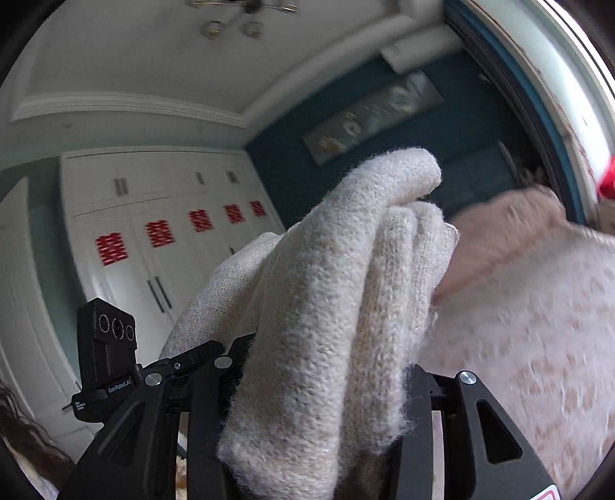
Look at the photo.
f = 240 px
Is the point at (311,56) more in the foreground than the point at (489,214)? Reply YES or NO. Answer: NO
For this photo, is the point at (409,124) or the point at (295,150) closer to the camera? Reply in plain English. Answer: The point at (409,124) is nearer.
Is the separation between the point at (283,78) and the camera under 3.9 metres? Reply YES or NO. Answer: YES
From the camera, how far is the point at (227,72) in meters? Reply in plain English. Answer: It's about 1.44 metres away.
